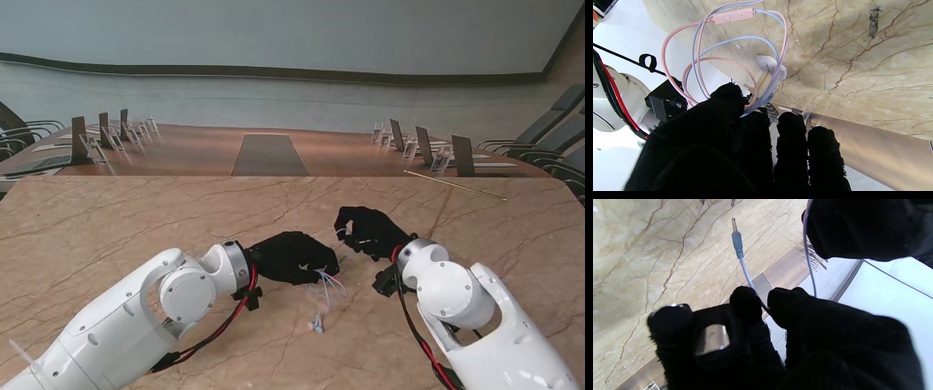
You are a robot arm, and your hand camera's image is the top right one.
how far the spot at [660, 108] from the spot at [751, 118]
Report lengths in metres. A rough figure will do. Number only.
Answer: 0.11
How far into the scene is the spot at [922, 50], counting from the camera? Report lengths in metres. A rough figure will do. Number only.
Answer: 0.16
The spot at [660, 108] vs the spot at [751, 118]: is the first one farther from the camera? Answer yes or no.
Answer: Yes
